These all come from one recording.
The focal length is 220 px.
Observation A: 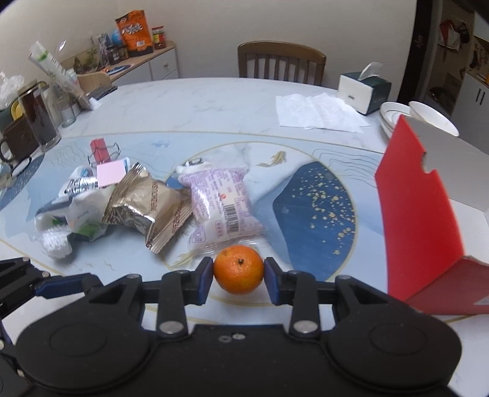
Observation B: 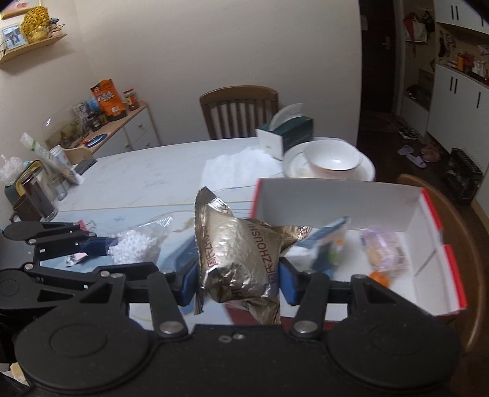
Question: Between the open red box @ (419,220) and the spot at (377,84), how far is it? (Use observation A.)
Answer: 39.6 cm.

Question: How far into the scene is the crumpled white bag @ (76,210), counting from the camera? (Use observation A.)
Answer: 19.1 cm.

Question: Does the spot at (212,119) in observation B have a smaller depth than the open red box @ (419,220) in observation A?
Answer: Nope.

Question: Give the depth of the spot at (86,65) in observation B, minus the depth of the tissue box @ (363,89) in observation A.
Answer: 61.3 cm.

